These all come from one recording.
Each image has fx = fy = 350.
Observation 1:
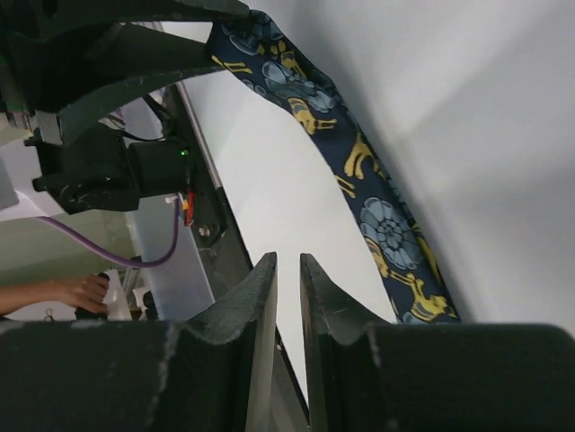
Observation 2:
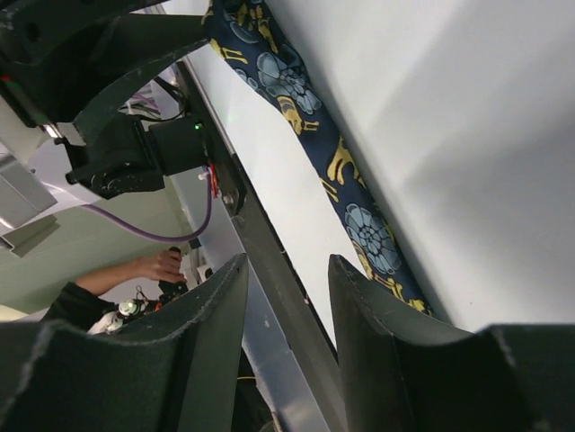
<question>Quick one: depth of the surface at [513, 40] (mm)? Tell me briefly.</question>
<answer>I'd estimate 112 mm.</answer>
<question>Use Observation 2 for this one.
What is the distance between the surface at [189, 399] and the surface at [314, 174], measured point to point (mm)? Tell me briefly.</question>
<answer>Just about 191 mm.</answer>
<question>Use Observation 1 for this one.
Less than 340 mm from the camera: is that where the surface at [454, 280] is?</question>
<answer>Yes.</answer>
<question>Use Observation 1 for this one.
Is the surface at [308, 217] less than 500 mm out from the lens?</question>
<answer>Yes.</answer>
